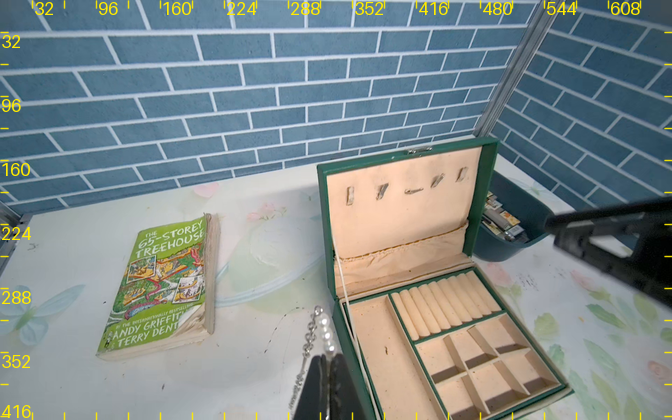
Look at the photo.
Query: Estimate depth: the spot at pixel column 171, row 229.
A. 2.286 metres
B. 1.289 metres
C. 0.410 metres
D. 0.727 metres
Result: C
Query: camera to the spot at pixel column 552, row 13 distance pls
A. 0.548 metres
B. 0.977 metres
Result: A
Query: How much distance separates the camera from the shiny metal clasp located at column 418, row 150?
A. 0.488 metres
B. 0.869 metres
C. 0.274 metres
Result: C
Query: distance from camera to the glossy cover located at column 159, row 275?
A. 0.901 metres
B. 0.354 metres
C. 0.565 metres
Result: B
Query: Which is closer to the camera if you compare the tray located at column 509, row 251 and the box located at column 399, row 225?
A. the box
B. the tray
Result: A
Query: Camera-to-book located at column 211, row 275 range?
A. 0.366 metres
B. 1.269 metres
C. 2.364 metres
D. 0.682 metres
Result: A
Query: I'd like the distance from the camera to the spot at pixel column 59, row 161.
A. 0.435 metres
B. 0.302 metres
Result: A
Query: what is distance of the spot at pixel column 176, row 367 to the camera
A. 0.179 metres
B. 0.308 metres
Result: B
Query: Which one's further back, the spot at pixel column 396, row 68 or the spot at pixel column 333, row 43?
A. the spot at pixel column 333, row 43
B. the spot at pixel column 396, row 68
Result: B
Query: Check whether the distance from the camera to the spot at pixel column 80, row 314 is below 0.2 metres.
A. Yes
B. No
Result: B
